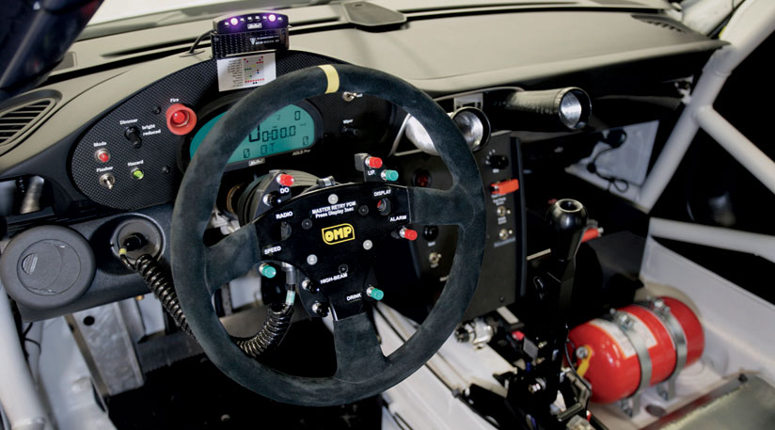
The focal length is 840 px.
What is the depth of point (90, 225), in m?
1.132
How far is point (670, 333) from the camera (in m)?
1.558
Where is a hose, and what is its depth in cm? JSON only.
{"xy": [177, 314], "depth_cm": 99.8}
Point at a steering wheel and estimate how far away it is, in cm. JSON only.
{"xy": [311, 240], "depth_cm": 93.7}
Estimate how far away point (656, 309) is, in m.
1.589
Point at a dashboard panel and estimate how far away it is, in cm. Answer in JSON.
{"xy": [163, 153], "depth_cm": 109.5}
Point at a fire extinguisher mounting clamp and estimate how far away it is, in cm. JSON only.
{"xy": [676, 342], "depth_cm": 155.9}
